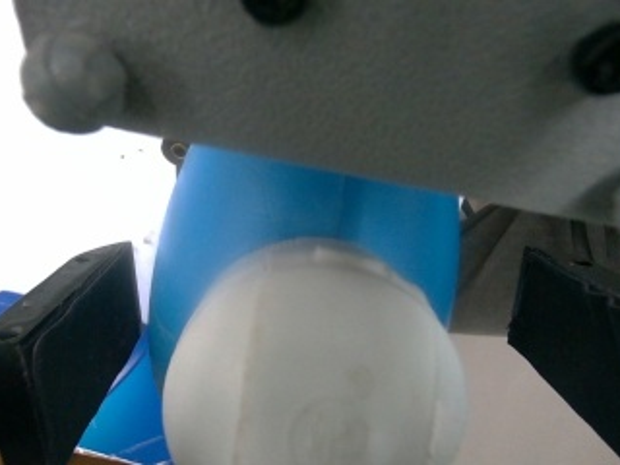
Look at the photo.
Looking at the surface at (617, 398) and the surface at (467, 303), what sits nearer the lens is the surface at (617, 398).
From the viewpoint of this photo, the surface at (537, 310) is 9.0 cm away.
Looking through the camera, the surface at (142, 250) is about 37.1 cm away.
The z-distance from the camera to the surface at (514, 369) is 111.9 cm.
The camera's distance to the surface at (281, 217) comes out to 7.3 cm.
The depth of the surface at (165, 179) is 35.8 cm.
